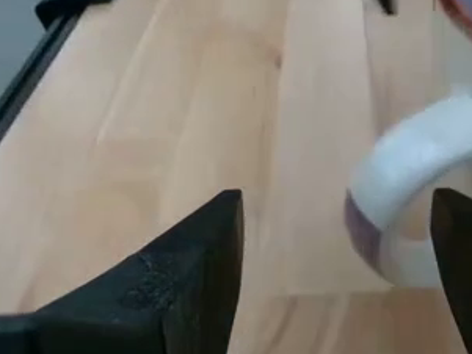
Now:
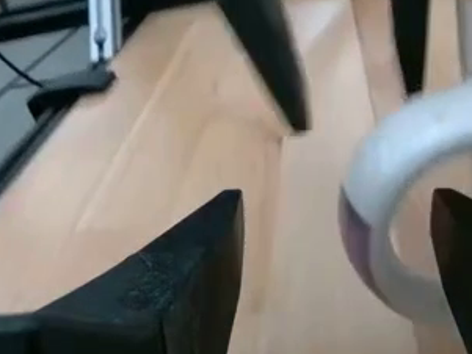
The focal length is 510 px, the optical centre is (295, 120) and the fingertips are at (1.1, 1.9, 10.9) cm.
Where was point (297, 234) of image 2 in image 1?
[293, 156]
